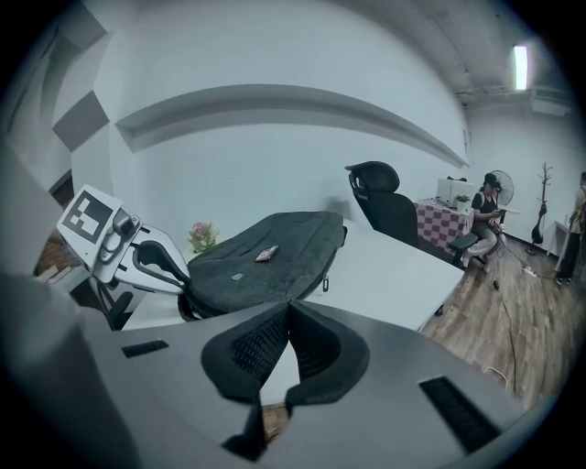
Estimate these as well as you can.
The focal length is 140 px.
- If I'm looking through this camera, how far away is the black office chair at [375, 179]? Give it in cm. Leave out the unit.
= 54.5
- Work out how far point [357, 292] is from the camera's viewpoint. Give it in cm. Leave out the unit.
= 24.6
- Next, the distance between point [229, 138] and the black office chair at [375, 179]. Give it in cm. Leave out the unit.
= 76.7
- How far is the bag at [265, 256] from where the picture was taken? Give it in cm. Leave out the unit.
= 32.9
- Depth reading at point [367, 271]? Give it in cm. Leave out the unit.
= 29.9
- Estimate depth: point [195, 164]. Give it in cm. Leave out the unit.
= 60.9
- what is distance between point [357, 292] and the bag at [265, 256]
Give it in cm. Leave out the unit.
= 22.0
